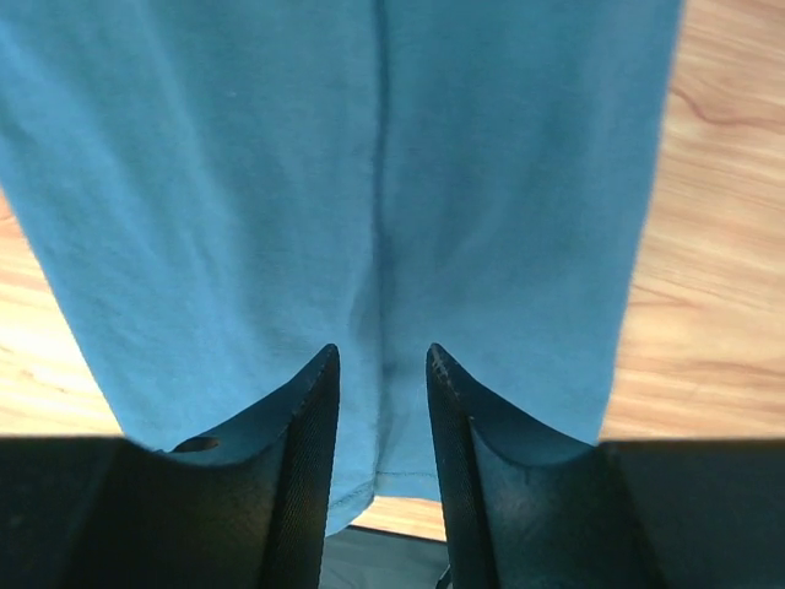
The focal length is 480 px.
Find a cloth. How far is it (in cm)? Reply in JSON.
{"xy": [249, 184], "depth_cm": 15.2}
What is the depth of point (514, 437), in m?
0.077
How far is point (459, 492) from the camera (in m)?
0.081
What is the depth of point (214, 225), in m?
0.159
